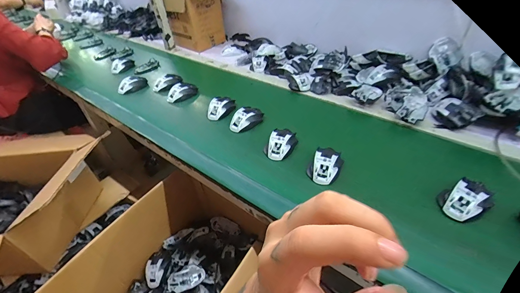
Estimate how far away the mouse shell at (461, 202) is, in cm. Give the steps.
Edges: (445, 215), (485, 187)
Actual span ≈ 10.1 cm
Span in pixels = sqrt((485 - 445)^2 + (215 - 187)^2) = 49 px
Focal length ≈ 270 px
Distance = focal length * actual span / span in pixels = 270 * 10.1 / 49 = 55.7 cm
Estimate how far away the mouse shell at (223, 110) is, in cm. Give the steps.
Edges: (208, 108), (235, 108)
Actual span ≈ 8.9 cm
Span in pixels = 235 - 208 = 27 px
Distance = focal length * actual span / span in pixels = 270 * 8.9 / 27 = 89.0 cm
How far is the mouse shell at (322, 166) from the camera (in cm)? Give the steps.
Edges: (333, 149), (317, 184)
Actual span ≈ 9.4 cm
Span in pixels = sqrt((333 - 317)^2 + (184 - 149)^2) = 38 px
Distance = focal length * actual span / span in pixels = 270 * 9.4 / 38 = 66.8 cm
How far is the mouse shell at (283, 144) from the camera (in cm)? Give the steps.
Edges: (288, 129), (272, 160)
Actual span ≈ 9.4 cm
Span in pixels = sqrt((288 - 272)^2 + (160 - 129)^2) = 35 px
Distance = focal length * actual span / span in pixels = 270 * 9.4 / 35 = 72.5 cm
